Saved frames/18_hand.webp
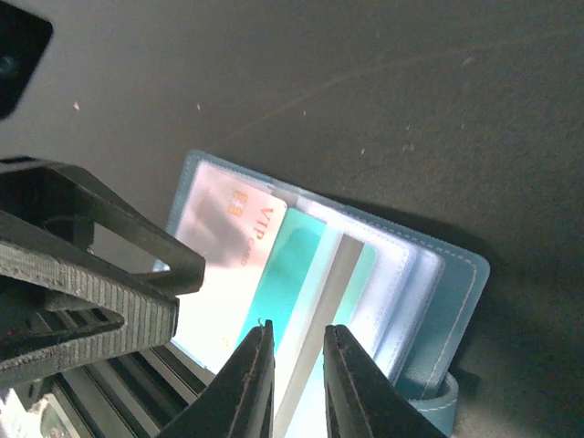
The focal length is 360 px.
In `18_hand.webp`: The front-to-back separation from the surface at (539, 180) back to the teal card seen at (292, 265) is 1.4 in.
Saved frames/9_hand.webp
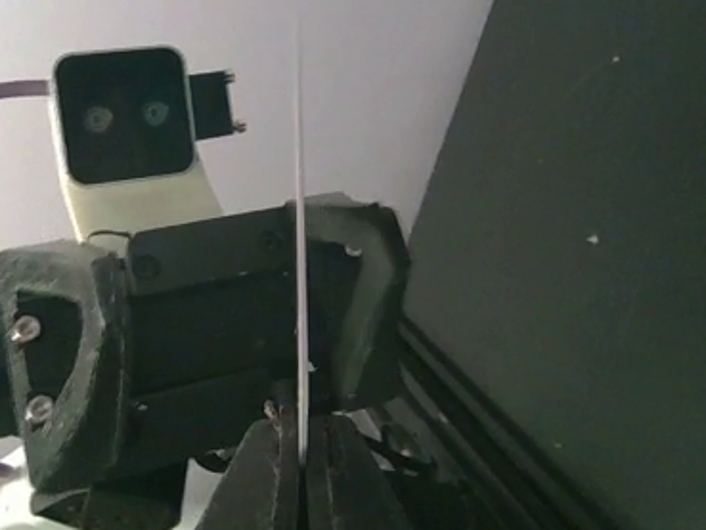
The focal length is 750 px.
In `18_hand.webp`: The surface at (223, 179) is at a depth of 7.2 in.
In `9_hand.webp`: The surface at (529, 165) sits 20.6 in from the camera.
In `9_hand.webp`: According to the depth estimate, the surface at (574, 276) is 17.5 in from the camera.
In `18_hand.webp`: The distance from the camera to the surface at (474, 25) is 5.2 in.
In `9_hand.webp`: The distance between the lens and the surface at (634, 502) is 14.3 in.
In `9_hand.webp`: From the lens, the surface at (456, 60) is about 27.8 in away.
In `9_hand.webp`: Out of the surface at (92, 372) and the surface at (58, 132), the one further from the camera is the surface at (58, 132).
